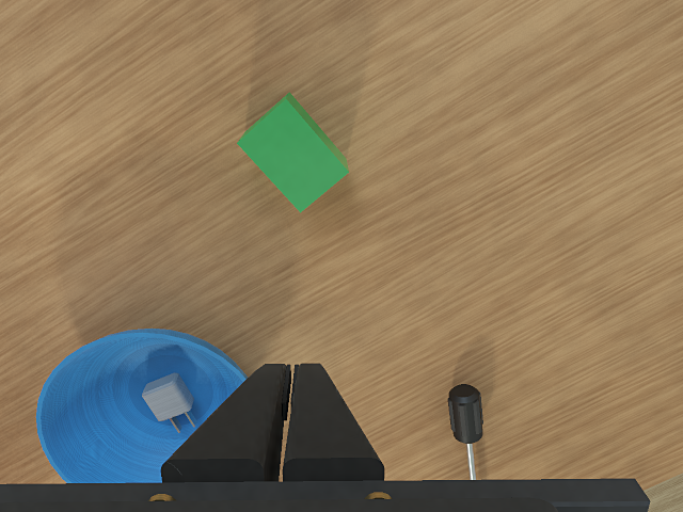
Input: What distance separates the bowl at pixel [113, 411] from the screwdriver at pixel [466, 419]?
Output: Around 10.3 in
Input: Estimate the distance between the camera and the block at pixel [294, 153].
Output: Around 13.1 in
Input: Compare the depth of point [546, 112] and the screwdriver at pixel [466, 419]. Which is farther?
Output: The screwdriver at pixel [466, 419]
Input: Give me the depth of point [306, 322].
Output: Around 16.4 in
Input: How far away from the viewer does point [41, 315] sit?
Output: Around 16.1 in
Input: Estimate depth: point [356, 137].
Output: Around 14.6 in
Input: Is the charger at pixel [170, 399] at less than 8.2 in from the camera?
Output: No
